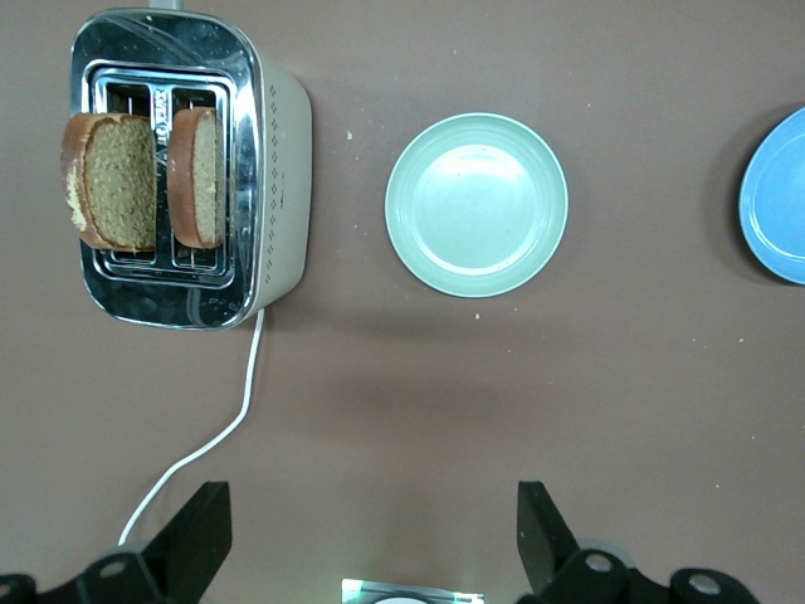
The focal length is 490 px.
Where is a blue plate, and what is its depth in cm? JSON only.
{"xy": [772, 189], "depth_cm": 52.4}
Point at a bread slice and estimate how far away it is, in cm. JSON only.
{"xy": [107, 147], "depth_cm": 35.8}
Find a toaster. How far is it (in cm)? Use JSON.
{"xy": [152, 63], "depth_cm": 36.4}
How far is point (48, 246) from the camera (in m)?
0.590
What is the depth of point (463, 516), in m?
0.642
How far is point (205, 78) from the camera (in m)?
0.366
